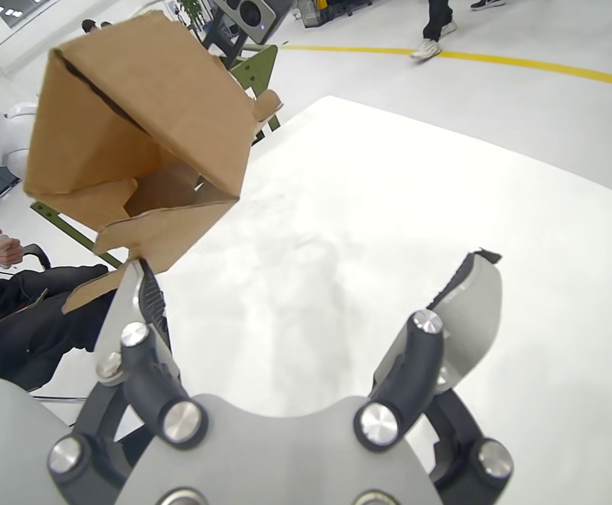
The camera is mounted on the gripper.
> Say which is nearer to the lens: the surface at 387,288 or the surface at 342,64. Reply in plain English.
Looking at the surface at 387,288 and the surface at 342,64, the camera sits closer to the surface at 387,288.
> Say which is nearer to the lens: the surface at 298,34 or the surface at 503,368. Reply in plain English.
Looking at the surface at 298,34 and the surface at 503,368, the camera sits closer to the surface at 503,368.
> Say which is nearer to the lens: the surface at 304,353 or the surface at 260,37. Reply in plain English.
Looking at the surface at 304,353 and the surface at 260,37, the camera sits closer to the surface at 260,37.
